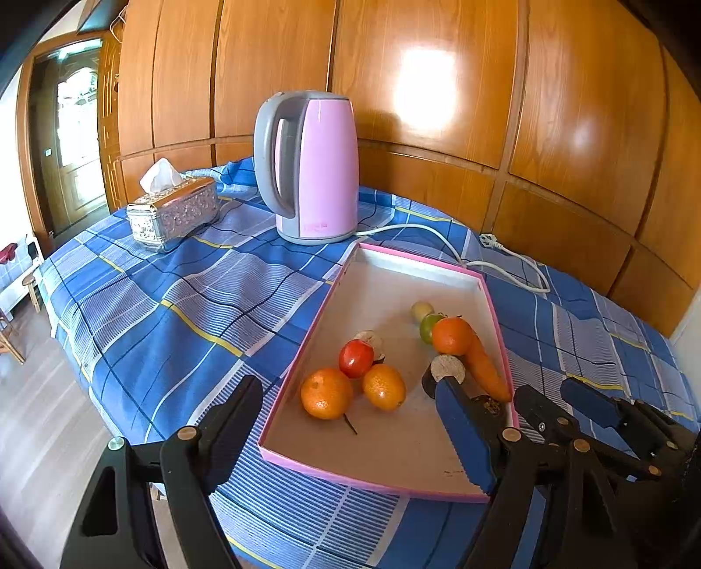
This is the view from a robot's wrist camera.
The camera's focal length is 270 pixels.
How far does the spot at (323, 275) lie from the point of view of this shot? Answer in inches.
approximately 14.0 in

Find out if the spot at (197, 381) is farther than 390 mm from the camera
no

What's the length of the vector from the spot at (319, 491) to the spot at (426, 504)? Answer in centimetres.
approximately 7.8 cm

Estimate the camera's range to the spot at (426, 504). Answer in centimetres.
approximately 14.9 cm

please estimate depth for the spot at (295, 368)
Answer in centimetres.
approximately 20.6 cm

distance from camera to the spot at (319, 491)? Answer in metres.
approximately 0.154 m

